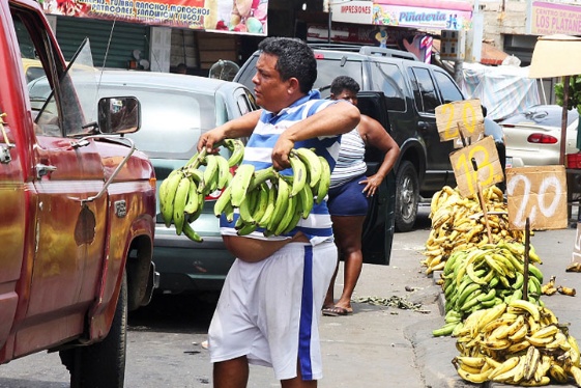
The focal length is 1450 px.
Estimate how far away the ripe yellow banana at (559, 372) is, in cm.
787.1
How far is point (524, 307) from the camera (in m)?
8.41
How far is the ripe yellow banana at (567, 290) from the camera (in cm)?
1155.4
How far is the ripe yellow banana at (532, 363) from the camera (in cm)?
783.1
